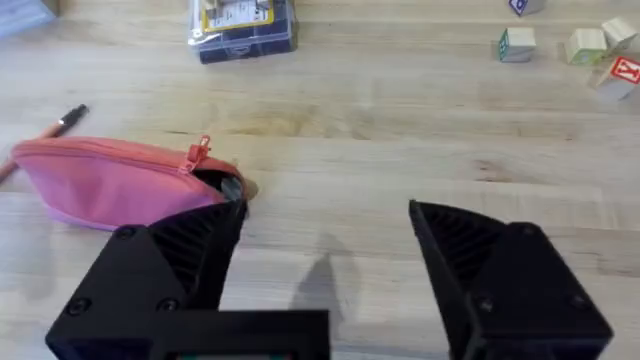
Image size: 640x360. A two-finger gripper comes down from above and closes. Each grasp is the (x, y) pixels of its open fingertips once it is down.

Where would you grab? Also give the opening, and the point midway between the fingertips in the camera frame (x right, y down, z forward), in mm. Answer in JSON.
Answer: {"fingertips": [[491, 49], [536, 51]], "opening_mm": 54, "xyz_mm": [236, -155, 455]}

